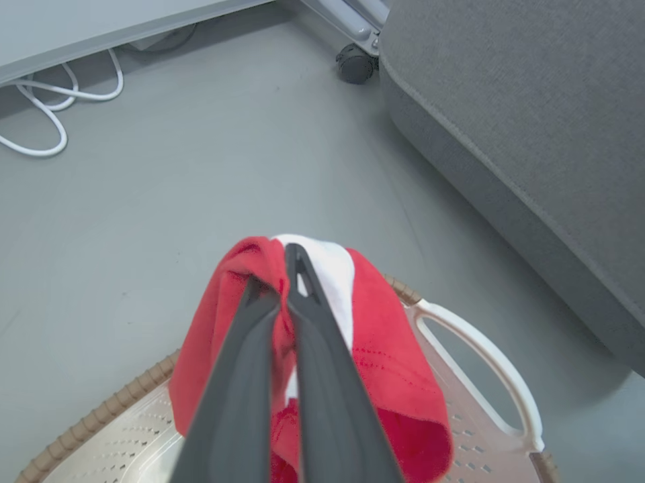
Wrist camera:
> At what distance from the camera does pixel 393,23 appear?
0.381 metres
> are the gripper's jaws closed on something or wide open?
closed on some fabric
> Find the distance between the perforated cream basket at 132,436 and the camera.
0.231 metres
> Would you say pixel 320,148 sits under 0.27 metres away from the camera?
nope
> I'm trying to tell which is farther from the camera, pixel 136,243 or the soft red garment at 393,348.
pixel 136,243
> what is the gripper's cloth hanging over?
a laundry-style basket
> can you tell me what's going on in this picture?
a gripper is holding a red and white piece of fabric over a pale basket on a grey floor, with a grey upholstered piece of furniture and a white cable nearby.
